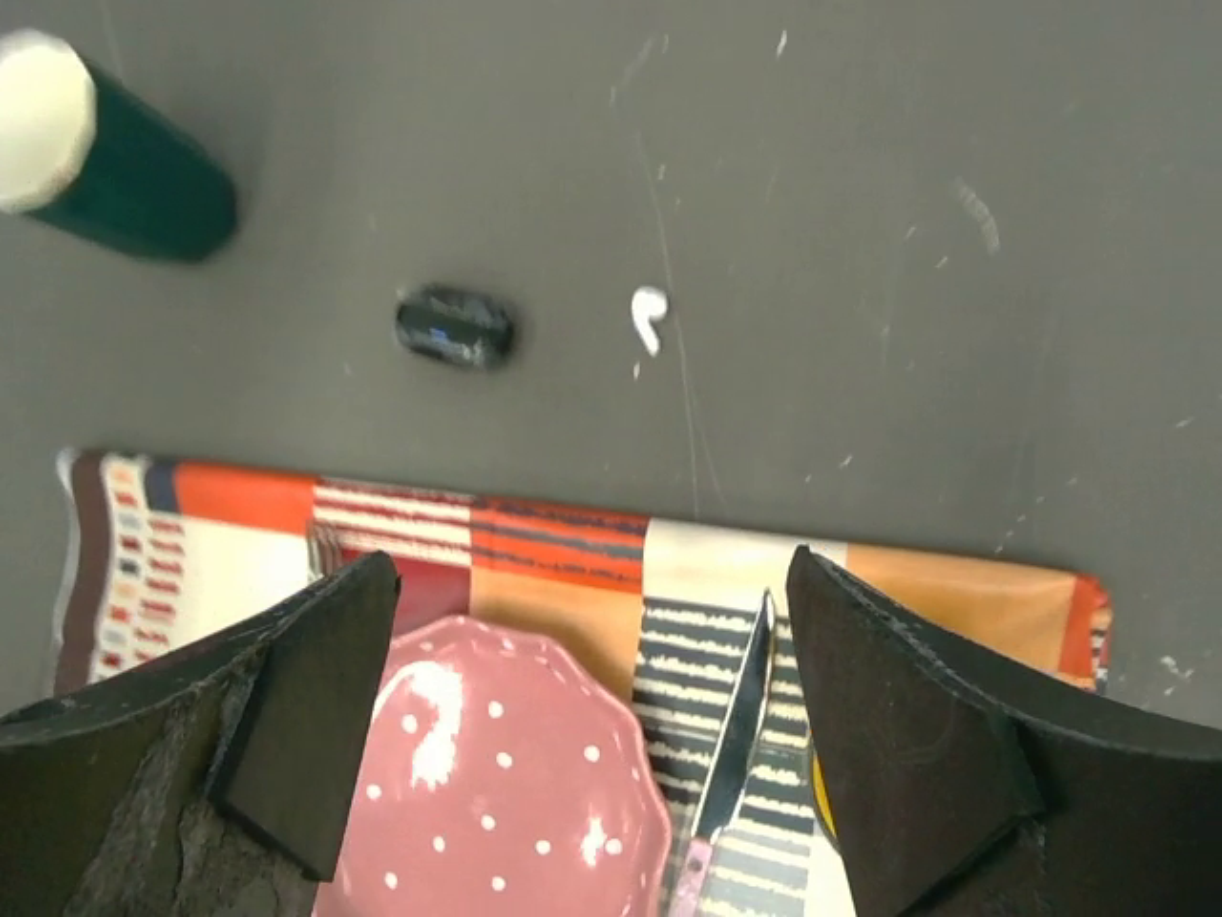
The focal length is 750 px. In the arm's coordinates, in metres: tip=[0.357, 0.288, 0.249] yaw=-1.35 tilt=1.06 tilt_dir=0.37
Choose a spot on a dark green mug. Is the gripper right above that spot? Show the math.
Dark green mug: pixel (96, 163)
Where the gripper would land: (709, 581)
Offset right in the image ~ -0.275 m
Offset up in the image ~ 0.194 m
Image right, in the arm's axes = (cos(yaw), sin(yaw)) = (cos(-1.35), sin(-1.35)) = (0.219, -0.976)
Image up, in the arm's axes = (-sin(yaw), cos(yaw)) = (0.976, 0.219)
Move = offset right * image right + offset up * image up = -0.275 * (0.219, -0.976) + 0.194 * (0.976, 0.219) = (0.129, 0.311) m
Target = tip + move = (0.357, 0.288) + (0.129, 0.311) = (0.486, 0.599) m
Distance to move = sqrt(0.129**2 + 0.311**2) = 0.337 m
Lined up (within 0.02 m)? 0.337 >= 0.02, so no
